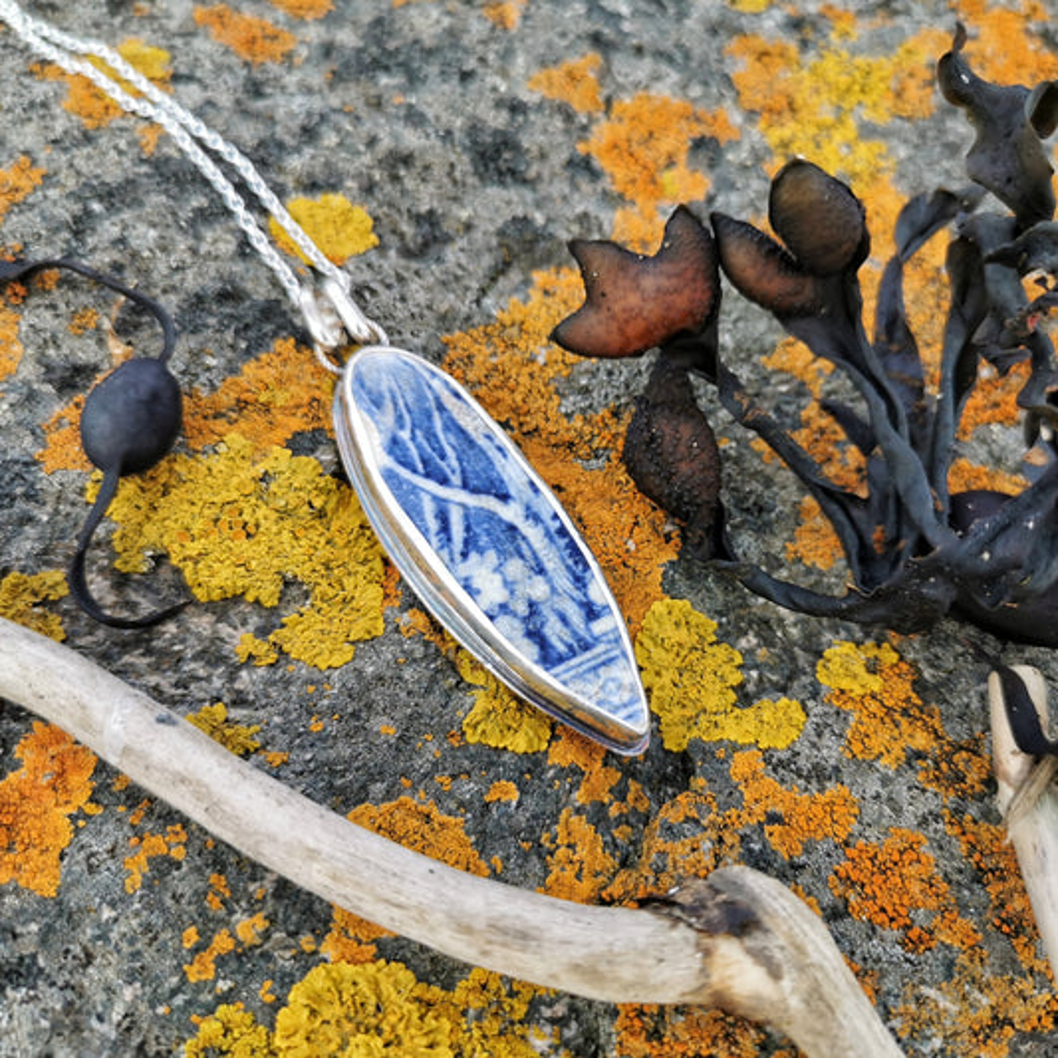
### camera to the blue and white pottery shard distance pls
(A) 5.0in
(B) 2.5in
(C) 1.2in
(A) 5.0in

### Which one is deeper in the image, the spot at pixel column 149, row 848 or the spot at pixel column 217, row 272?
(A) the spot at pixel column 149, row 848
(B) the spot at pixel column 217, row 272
(B) the spot at pixel column 217, row 272

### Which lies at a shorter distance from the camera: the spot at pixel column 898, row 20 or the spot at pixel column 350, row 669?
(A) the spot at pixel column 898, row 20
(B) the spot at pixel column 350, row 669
(B) the spot at pixel column 350, row 669

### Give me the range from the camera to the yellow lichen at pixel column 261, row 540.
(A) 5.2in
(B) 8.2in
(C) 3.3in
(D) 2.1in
(A) 5.2in

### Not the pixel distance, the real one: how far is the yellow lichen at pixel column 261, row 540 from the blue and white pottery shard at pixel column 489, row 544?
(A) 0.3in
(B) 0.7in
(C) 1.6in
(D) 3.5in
(B) 0.7in

